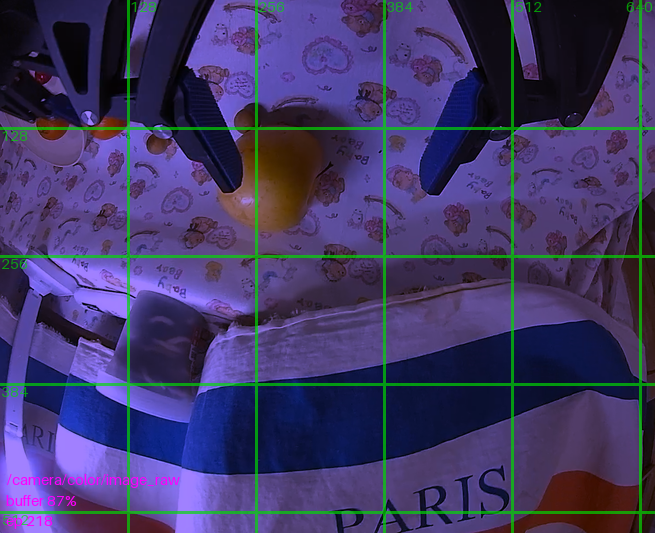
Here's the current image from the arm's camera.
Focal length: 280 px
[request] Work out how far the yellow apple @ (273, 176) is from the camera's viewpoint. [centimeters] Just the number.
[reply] 18.3
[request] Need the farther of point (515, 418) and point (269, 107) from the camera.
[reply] point (269, 107)
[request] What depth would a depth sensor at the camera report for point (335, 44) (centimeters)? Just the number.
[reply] 15.2
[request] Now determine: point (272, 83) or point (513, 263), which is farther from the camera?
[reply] point (513, 263)
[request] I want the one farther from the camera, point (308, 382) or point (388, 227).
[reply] point (388, 227)
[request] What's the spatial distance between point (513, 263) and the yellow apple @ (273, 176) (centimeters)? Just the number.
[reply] 24.9
